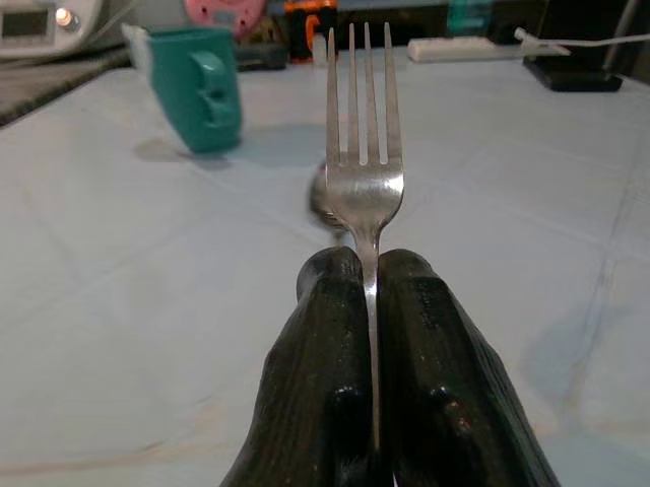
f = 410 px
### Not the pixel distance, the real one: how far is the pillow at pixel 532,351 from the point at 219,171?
not in view

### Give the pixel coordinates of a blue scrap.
can't see any blue scrap

